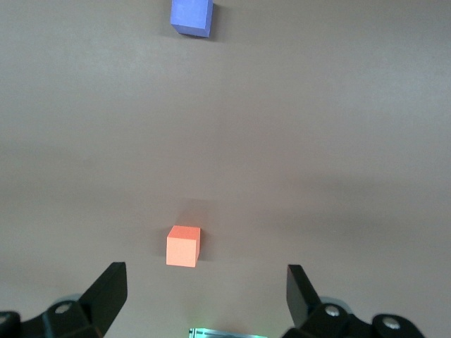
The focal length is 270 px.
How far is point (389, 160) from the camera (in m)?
0.548
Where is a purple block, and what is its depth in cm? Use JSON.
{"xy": [192, 15], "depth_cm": 44.9}
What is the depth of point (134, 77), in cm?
53.3
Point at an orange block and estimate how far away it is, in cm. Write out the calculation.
Pixel: (182, 246)
Endpoints: (181, 266), (184, 226)
Size in the image = √((184 - 181)² + (266 - 226)²) = 40 px
True size ≈ 8.4 cm
Depth = focal length × true size / size in the image = 270 × 8.4 / 40 = 56.7 cm
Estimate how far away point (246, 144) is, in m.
0.554
